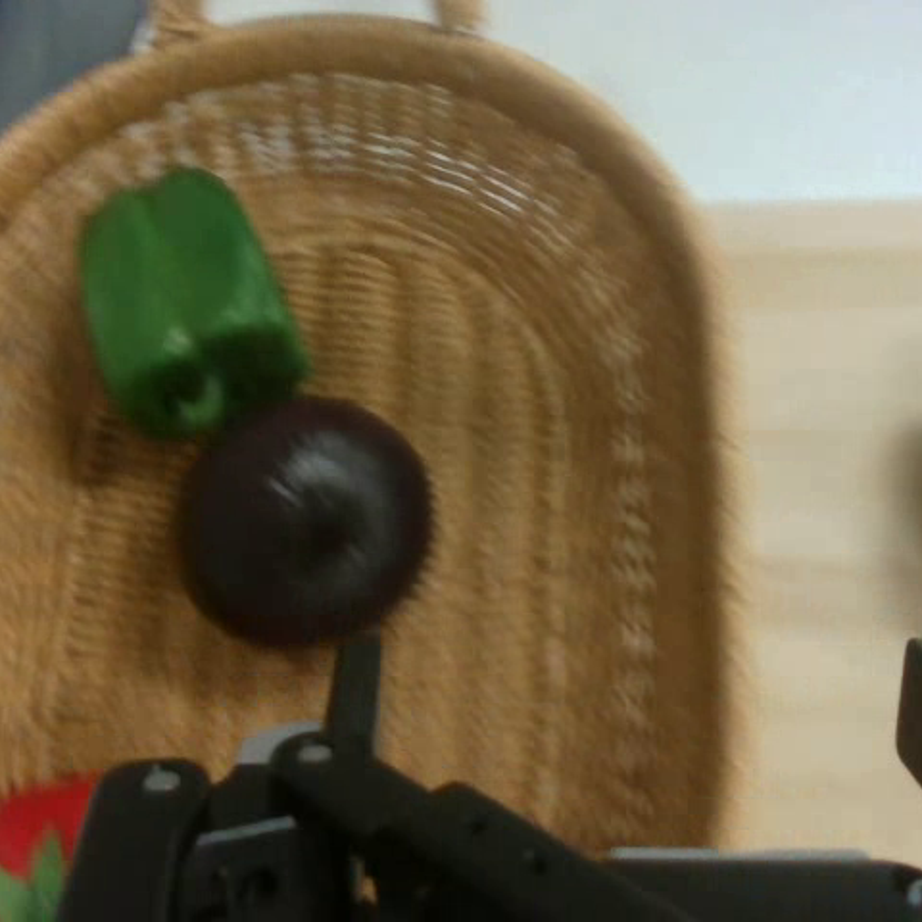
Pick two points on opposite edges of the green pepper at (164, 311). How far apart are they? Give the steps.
True size ≈ 5.9 cm
Opposite edges: (93, 342), (270, 267)
Apparent size = √((270 - 93)² + (342 - 267)²) = 192 px
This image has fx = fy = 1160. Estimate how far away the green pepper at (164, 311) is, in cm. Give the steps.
Distance = focal length · true size / apparent size = 1160 · 5.9 / 192 = 35.6 cm
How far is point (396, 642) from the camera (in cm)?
38.4
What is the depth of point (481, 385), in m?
0.414
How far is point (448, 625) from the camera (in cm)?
38.6
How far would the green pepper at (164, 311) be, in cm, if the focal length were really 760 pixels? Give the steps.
Distance = focal length · true size / apparent size = 760 · 5.9 / 192 = 23.4 cm
